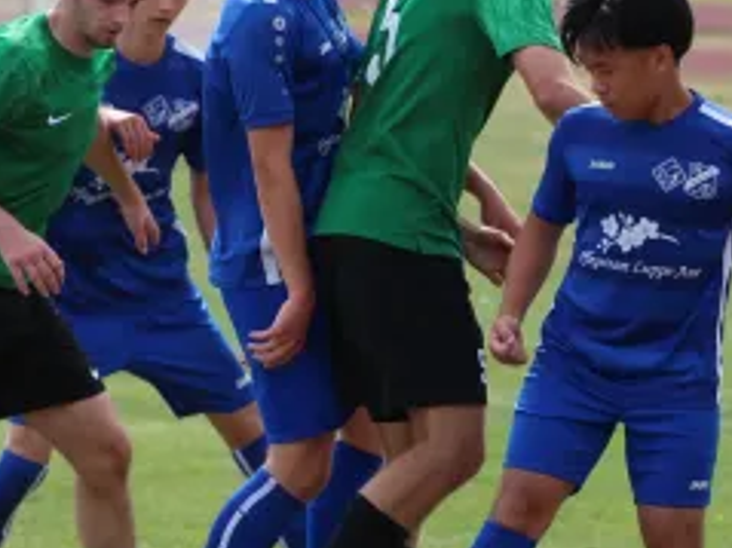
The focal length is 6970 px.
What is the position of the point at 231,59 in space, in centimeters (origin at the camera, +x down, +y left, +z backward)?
(-48, 30, -1565)

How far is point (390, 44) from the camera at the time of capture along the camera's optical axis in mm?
15674

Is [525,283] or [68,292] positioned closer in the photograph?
[525,283]

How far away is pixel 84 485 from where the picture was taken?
17237mm

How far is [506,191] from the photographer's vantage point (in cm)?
4328

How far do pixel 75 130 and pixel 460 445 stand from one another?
164 cm

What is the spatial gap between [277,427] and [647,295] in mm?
1325

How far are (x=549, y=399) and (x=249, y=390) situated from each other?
10.3 feet

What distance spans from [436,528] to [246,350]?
17.8 feet

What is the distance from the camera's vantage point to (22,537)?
20.9 metres

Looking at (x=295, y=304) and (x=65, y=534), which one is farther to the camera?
(x=65, y=534)

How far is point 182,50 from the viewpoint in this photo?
1837cm

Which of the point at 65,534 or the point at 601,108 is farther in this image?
the point at 65,534

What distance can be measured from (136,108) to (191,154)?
280 millimetres

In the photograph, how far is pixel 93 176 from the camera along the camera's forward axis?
18262 mm

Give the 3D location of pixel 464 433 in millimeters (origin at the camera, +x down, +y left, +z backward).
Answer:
(358, -220, -15676)

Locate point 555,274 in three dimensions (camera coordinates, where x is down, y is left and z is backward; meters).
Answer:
(0.00, -0.95, -34.74)

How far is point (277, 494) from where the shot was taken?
53.3 ft

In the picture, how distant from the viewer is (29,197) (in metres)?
16.8

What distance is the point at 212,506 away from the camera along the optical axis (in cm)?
2223

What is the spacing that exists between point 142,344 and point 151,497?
14.2 ft
